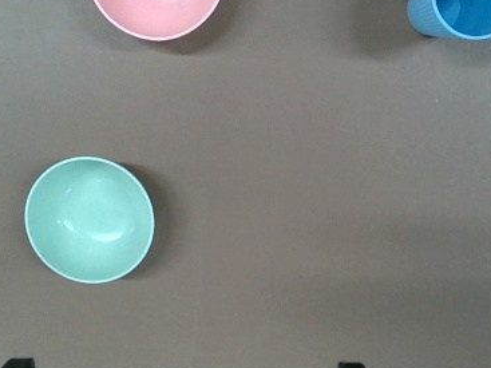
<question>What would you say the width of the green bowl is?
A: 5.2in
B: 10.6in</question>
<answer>A</answer>
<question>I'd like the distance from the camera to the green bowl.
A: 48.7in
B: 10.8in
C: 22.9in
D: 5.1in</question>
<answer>C</answer>
